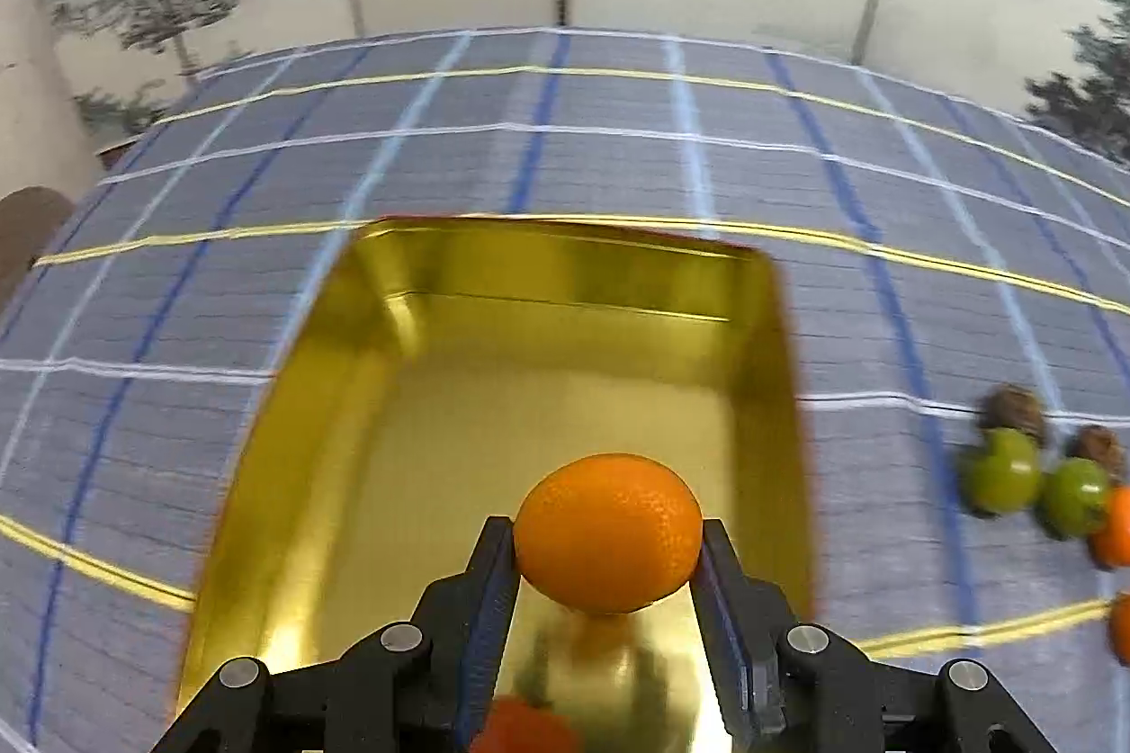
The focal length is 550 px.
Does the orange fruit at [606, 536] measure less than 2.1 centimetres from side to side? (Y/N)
N.
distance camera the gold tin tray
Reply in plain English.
23.3 centimetres.
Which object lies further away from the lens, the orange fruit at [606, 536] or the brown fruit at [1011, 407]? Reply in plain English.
I'd go with the brown fruit.
